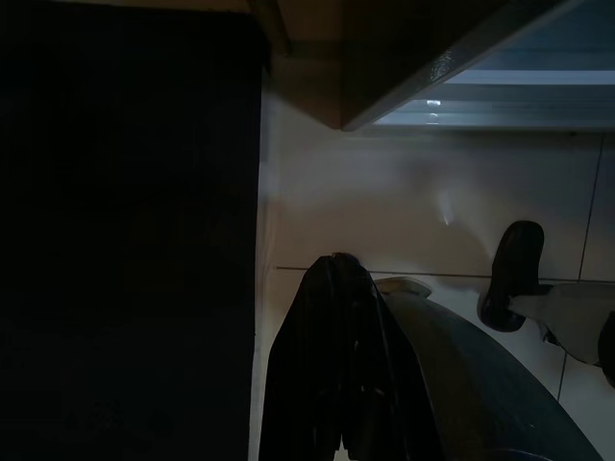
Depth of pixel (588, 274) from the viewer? 67.1 centimeters.
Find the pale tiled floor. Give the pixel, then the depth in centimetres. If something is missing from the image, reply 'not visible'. (385, 211), 65.3 centimeters
